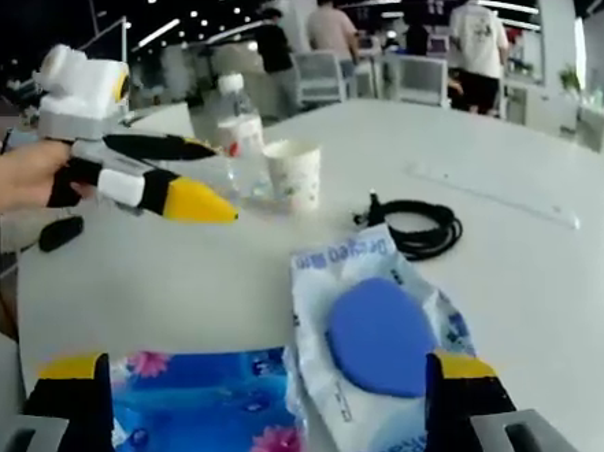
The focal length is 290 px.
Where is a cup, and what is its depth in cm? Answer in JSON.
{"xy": [295, 173], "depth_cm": 32.5}
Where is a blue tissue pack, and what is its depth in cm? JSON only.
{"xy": [212, 415], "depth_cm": 15.1}
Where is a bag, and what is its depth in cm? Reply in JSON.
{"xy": [377, 340], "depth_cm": 18.1}
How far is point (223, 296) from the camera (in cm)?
26.1
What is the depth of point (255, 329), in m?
0.224
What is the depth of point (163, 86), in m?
4.486
